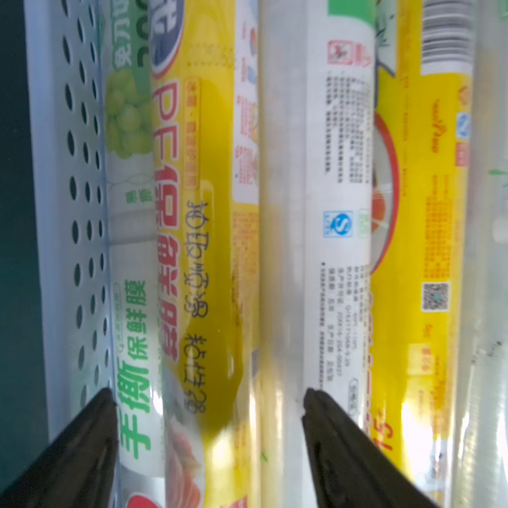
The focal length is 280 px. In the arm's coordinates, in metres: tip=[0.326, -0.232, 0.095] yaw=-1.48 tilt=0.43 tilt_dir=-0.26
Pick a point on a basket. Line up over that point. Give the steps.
Basket: at (75, 175)
Spot straight below the gripper: (214, 403)
Offset right in the image ≈ -0.049 m
Offset up in the image ≈ 0.074 m
Image right, in the arm's axes = (cos(yaw), sin(yaw)) = (cos(-1.48), sin(-1.48)) = (0.091, -0.996)
Image up, in the arm's axes = (-sin(yaw), cos(yaw)) = (0.996, 0.091)
Move = offset right · image right + offset up · image up = -0.049 · (0.091, -0.996) + 0.074 · (0.996, 0.091) = (0.069, 0.056) m
New position = tip + move = (0.326, -0.232) + (0.069, 0.056) = (0.395, -0.176) m
Distance to move = √(0.069² + 0.056²) = 0.089 m
Lined up already (within 0.02 m)? 0.089 ≥ 0.02, so no
